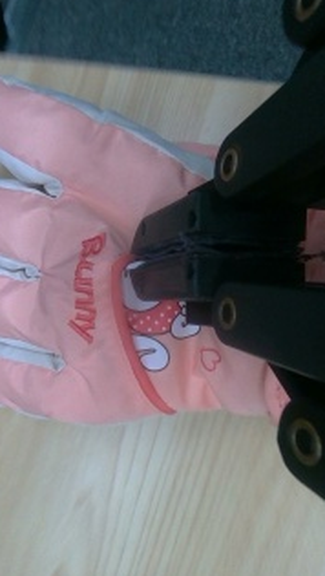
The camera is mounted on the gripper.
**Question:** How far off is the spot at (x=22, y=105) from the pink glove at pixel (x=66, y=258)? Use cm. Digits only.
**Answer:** 5.2

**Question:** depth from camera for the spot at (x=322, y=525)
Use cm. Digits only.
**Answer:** 13.7

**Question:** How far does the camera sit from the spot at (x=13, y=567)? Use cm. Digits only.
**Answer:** 17.4

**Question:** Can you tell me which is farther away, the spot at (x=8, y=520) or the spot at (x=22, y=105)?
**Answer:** spot at (x=8, y=520)

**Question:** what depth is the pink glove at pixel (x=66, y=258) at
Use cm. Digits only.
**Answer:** 12.9

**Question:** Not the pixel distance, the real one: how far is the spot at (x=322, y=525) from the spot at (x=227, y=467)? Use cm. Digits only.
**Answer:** 3.7

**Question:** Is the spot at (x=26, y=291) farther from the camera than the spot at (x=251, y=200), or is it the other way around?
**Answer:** spot at (x=26, y=291)

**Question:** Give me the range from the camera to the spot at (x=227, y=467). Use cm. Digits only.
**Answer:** 15.0

